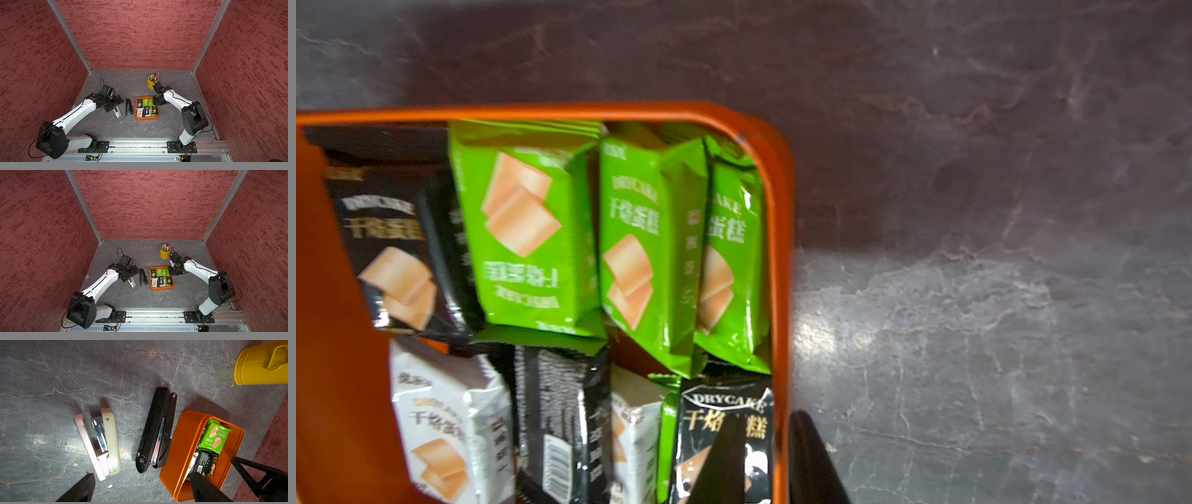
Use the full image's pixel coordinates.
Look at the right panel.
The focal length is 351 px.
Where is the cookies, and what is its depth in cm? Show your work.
Location: (528, 222)
Opposite edges: (465, 230), (596, 227)
Size in pixels = √((596 − 465)² + (230 − 227)²) = 131 px
Physical size ≈ 4.7 cm
Distance = focal length × physical size / size in pixels = 351 × 4.7 / 131 = 12.6 cm
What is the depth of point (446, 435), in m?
0.150
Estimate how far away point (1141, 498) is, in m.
0.150
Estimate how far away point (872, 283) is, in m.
0.142
